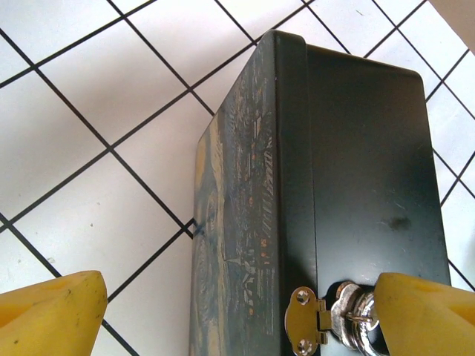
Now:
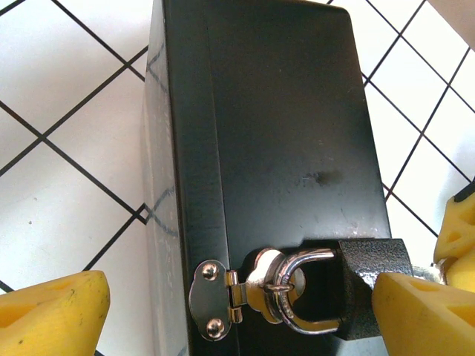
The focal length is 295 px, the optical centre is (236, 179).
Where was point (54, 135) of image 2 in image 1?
[120, 147]
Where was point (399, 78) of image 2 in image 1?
[439, 123]
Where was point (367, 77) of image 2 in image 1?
hidden
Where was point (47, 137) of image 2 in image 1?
[114, 148]
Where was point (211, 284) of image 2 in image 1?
[303, 308]
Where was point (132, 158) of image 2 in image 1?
[186, 175]
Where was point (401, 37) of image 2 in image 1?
[443, 83]
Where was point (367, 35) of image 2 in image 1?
hidden
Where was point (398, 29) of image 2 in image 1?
[440, 75]
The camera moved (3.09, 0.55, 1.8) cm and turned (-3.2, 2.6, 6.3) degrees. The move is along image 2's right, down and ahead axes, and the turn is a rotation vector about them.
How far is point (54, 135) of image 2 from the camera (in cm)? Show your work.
In image 1: (120, 147)
Lens distortion: small
Corrected for the turn = (120, 147) rotated by (3.2, -2.6, -6.3) degrees = (100, 144)
Disparity in x = 100 - 54 = 46 px
Pixels from centre = 100 - 236 = -136 px
Depth = (focal length × move right - pixels from centre × move ahead) / disparity = (295 × 3.09 - (-136) × 1.8) / 46 = (911.55 - (-244.8)) / 46 = 1156.35 / 46 = 25.1 cm
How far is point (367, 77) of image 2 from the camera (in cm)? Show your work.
In image 1: hidden, so can't triangulate
Depth by eye ≈ 36.6 cm
